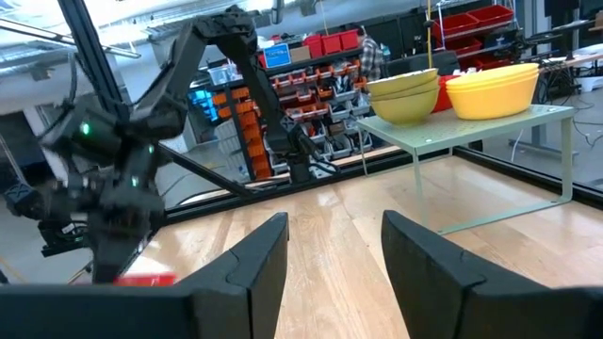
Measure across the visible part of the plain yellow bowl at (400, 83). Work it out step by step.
True span ~ 10.4 cm
Edges: (369, 90), (437, 74)
Span in pixels = sqrt((437 - 369)**2 + (90 - 74)**2) = 70 px
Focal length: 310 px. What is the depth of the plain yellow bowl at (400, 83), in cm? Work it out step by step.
Distance from the camera = focal length * true span / span in pixels = 310 * 10.4 / 70 = 46.1 cm
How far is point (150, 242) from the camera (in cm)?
65.2
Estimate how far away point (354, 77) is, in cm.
223.9
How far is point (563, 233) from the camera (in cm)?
37.4
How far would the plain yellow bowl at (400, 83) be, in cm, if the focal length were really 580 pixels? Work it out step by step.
Distance from the camera = focal length * true span / span in pixels = 580 * 10.4 / 70 = 86.2 cm
